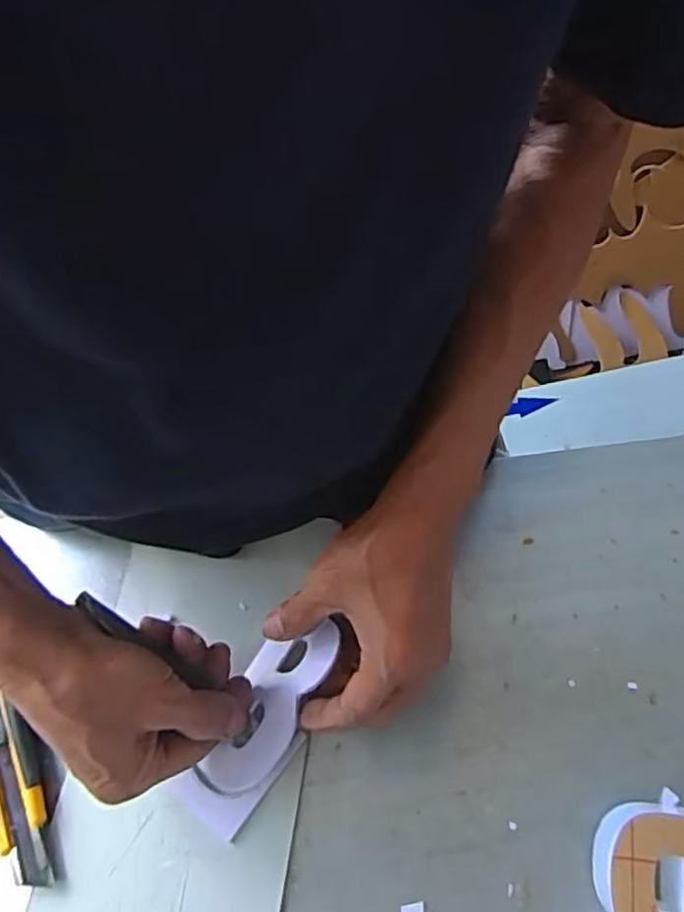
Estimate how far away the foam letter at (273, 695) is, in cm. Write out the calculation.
Endpoints: (325, 620), (224, 797)
Real size: about 12.1 cm
Size in the image = sqrt((325 - 224)^2 + (797 - 620)^2) = 204 px
Focal length: about 670 px
Depth = focal length * real size / size in the image = 670 * 12.1 / 204 = 39.7 cm
